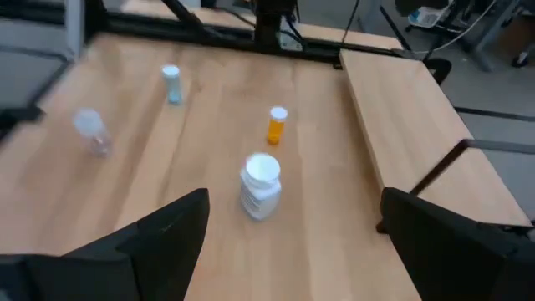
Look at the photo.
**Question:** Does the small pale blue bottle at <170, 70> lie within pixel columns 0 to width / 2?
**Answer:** yes

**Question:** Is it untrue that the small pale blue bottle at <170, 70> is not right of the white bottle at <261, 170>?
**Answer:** no

